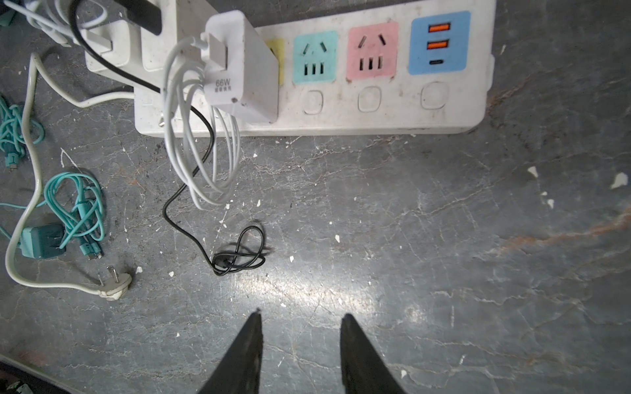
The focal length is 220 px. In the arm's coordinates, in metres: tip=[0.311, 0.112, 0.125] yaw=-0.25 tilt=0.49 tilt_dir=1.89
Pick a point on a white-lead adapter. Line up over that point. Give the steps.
White-lead adapter: at (240, 79)
Where the gripper would land: (339, 249)
Offset right in the picture ≈ -0.050 m
Offset up in the picture ≈ 0.113 m
Picture right, in the arm's axes = (cos(yaw), sin(yaw)) = (cos(-0.25), sin(-0.25)) = (0.969, -0.247)
Picture up, in the arm's axes = (-sin(yaw), cos(yaw)) = (0.247, 0.969)
Move = offset right × picture right + offset up × picture up = -0.050 × (0.969, -0.247) + 0.113 × (0.247, 0.969) = (-0.021, 0.122) m
Goal = tip + move = (0.311, 0.112) + (-0.021, 0.122) = (0.290, 0.234) m
Length of the move = √((-0.021)² + 0.122²) = 0.124 m
Lined up before the move (within 0.02 m)? 0.124 ≥ 0.02, so no
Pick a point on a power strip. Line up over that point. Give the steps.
Power strip: at (386, 70)
Where the gripper would land: (339, 249)
Offset right in the picture ≈ 0.035 m
Offset up in the picture ≈ 0.132 m
Picture right, in the arm's axes = (cos(yaw), sin(yaw)) = (cos(-0.25), sin(-0.25)) = (0.969, -0.247)
Picture up, in the arm's axes = (-sin(yaw), cos(yaw)) = (0.247, 0.969)
Move = offset right × picture right + offset up × picture up = 0.035 × (0.969, -0.247) + 0.132 × (0.247, 0.969) = (0.067, 0.119) m
Goal = tip + move = (0.311, 0.112) + (0.067, 0.119) = (0.378, 0.231) m
Length of the move = √(0.067² + 0.119²) = 0.137 m
Lined up before the move (within 0.02 m)? 0.137 ≥ 0.02, so no
